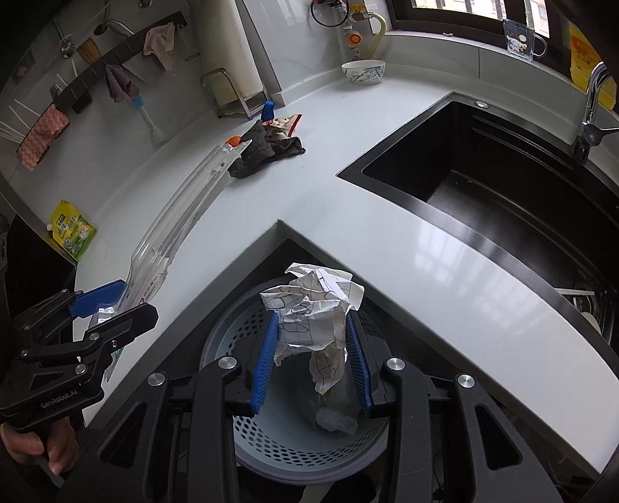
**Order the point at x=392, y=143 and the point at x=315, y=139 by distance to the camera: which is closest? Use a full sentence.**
Looking at the point at x=392, y=143 and the point at x=315, y=139, the camera sits closer to the point at x=392, y=143.

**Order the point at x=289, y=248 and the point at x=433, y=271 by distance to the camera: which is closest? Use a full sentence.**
Looking at the point at x=289, y=248 and the point at x=433, y=271, the camera sits closer to the point at x=433, y=271.

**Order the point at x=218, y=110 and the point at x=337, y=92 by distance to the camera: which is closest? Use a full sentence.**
Looking at the point at x=218, y=110 and the point at x=337, y=92, the camera sits closer to the point at x=337, y=92.

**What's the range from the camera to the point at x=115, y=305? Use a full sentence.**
From the lens, the point at x=115, y=305 is about 14.2 centimetres away.

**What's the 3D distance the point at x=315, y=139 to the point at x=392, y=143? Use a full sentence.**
The straight-line distance between the point at x=315, y=139 and the point at x=392, y=143 is 13.0 centimetres.

